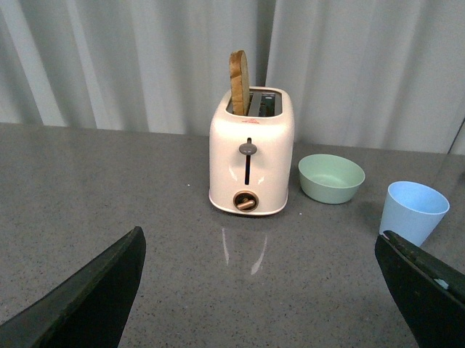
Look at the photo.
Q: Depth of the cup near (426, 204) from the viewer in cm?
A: 42.8 cm
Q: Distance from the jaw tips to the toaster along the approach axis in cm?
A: 28.5 cm
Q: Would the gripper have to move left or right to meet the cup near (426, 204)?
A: Right
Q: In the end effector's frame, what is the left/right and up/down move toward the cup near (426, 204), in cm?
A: Right: 28.1 cm / down: 17.9 cm
